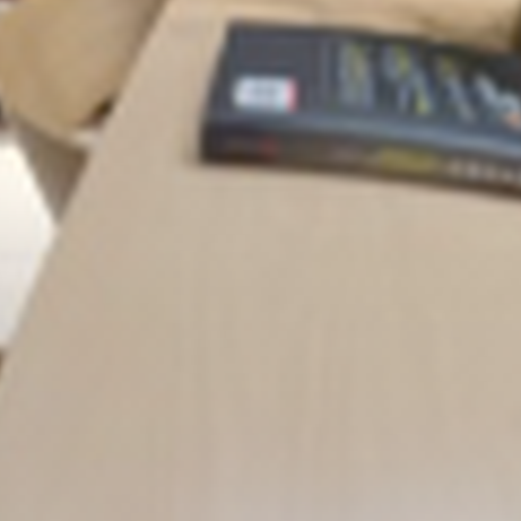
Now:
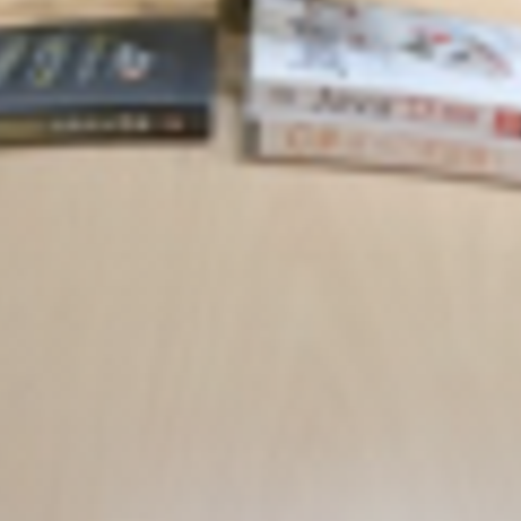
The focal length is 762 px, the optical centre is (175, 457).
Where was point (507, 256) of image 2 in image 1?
out of view
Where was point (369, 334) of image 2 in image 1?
out of view
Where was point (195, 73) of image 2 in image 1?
out of view
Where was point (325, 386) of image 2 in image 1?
out of view
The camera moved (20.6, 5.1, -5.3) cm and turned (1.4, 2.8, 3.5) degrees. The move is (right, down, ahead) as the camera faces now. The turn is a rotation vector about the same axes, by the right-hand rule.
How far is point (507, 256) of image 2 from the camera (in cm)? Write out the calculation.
In image 1: out of view, so can't triangulate
Estimated depth: about 38.7 cm
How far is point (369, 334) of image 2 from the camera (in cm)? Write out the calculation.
In image 1: out of view, so can't triangulate
Estimated depth: about 34.6 cm
